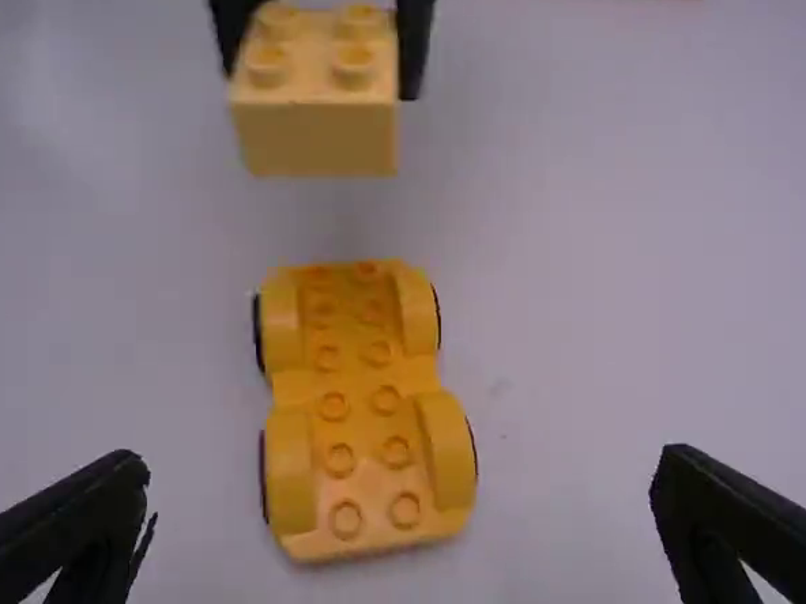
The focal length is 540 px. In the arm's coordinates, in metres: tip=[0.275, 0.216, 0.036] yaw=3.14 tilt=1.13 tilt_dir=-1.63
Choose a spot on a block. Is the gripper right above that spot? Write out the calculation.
Block: pixel (317, 135)
Going straight down, the gripper lands at: (377, 555)
Gap right in the image ≈ -0.019 m
Gap up in the image ≈ 0.055 m
Image right, in the arm's axes = (cos(yaw), sin(yaw)) = (cos(3.14), sin(3.14)) = (-1.000, 0.002)
Image up, in the arm's axes = (-sin(yaw), cos(yaw)) = (-0.002, -1.000)
Move = gap right · image right + gap up · image up = -0.019 · (-1.000, 0.002) + 0.055 · (-0.002, -1.000) = (0.019, -0.055) m
Goal = tip + move = (0.275, 0.216) + (0.019, -0.055) = (0.294, 0.161) m
Length of the move = √(0.019² + (-0.055)²) = 0.058 m
Lined up (within 0.02 m)? 0.058 ≥ 0.02, so no
